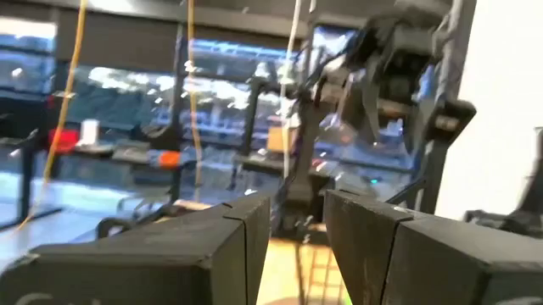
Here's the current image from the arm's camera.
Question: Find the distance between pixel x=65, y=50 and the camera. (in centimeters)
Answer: 295.8

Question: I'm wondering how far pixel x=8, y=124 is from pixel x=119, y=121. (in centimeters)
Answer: 130.1

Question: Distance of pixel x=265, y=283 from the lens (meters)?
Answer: 0.565

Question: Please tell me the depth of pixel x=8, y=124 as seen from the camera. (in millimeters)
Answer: 1826

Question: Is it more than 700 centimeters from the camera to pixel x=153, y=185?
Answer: No.

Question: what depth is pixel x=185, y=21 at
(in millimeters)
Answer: 2936

